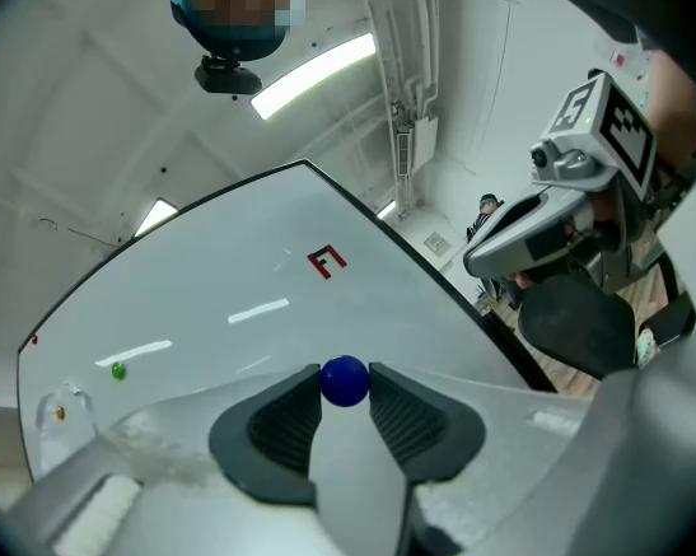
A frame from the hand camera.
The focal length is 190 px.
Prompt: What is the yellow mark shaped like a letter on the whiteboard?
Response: It's red and black, not yellow, and looks like an F.

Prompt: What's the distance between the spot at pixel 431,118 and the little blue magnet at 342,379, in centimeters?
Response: 355.8

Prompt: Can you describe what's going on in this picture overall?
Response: A gripper with dark ridged fingers is holding a small round object in front of a whiteboard in a bright white room. Another hand-held device with black-and-white square markers is visible on the right, and a person can be seen in the background. Long lights and pipes run along the ceiling.

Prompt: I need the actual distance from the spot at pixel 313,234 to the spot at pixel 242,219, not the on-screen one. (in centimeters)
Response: 16.1

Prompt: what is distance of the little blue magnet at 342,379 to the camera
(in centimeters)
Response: 10.5

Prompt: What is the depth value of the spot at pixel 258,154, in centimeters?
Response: 197.1

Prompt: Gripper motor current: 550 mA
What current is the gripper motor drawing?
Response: The gripper motor is drawing 550 mA.

